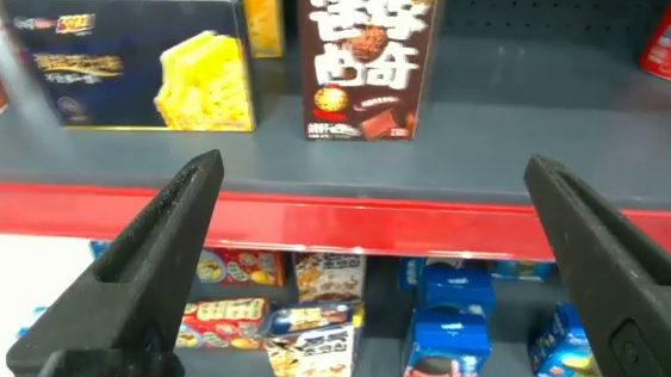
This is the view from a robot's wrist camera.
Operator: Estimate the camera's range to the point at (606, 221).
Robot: Approx. 9.4 cm
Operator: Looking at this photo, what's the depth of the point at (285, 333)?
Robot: Approx. 46.1 cm
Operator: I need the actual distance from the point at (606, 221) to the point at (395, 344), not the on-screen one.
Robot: Approx. 56.5 cm
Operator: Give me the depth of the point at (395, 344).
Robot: Approx. 60.9 cm
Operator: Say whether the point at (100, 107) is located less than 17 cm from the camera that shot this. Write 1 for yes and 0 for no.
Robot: 0
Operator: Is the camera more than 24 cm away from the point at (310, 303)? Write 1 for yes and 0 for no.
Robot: 1
